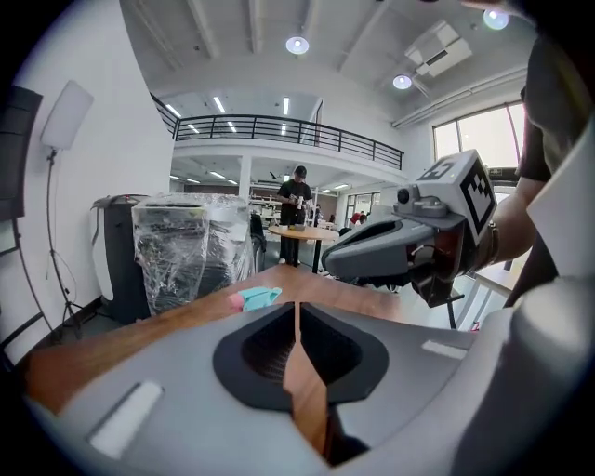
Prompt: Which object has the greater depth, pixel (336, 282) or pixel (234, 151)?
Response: Probably pixel (234, 151).

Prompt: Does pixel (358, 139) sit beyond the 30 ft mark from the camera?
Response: No

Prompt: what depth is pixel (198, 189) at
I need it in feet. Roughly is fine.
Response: 16 ft.

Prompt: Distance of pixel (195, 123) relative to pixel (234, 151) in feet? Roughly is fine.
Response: They're about 5 ft apart.

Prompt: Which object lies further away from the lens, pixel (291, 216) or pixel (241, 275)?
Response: Pixel (291, 216) is the farther one.

